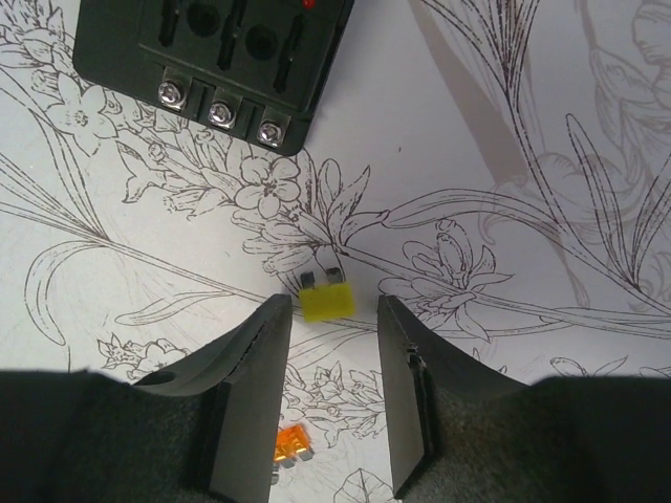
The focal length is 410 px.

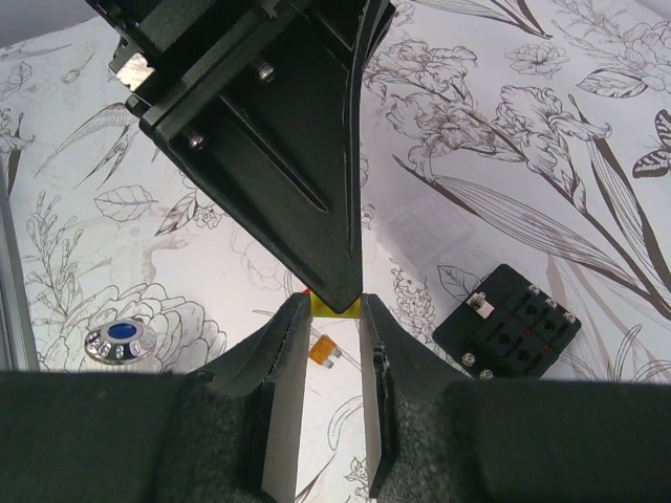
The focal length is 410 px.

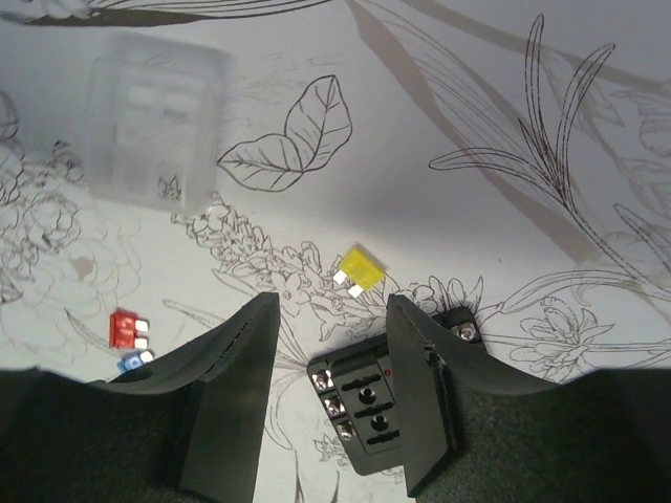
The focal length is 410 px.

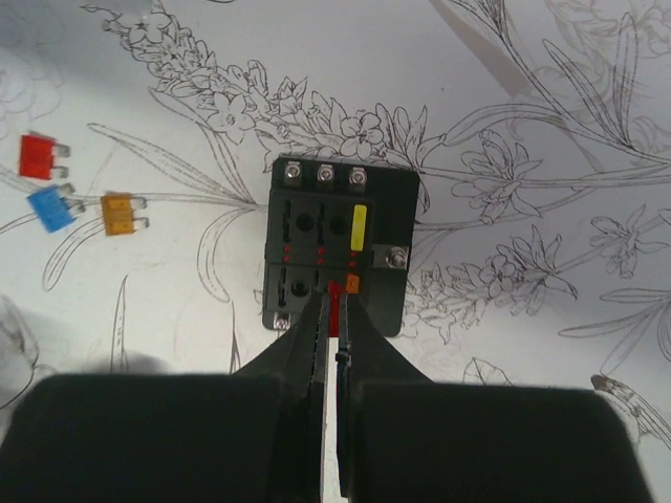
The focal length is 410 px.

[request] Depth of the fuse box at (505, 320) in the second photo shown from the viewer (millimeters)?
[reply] 281 mm.
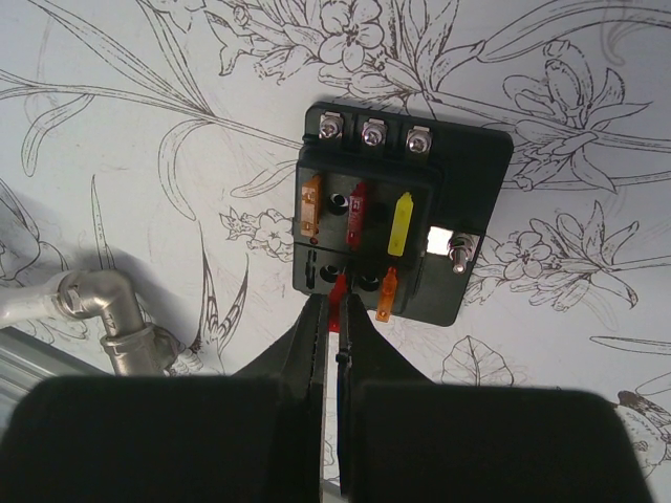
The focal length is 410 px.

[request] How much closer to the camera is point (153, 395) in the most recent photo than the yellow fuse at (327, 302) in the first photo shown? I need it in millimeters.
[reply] 115 mm.
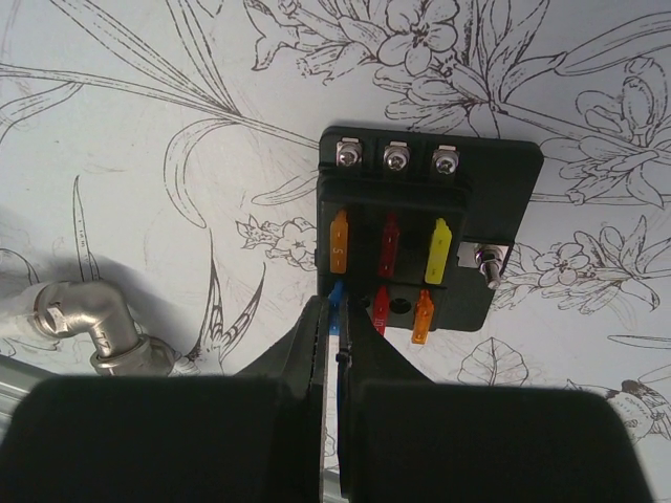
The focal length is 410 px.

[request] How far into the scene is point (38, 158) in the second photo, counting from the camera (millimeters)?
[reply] 403 mm.
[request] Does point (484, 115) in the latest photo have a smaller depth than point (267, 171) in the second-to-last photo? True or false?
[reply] True.
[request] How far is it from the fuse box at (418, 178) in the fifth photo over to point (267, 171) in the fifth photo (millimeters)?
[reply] 63 mm.
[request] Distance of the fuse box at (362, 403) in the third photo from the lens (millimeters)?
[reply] 189 mm.
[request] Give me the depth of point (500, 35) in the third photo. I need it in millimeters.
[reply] 167 mm.
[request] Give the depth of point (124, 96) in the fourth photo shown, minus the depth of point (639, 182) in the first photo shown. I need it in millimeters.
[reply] 50 mm.
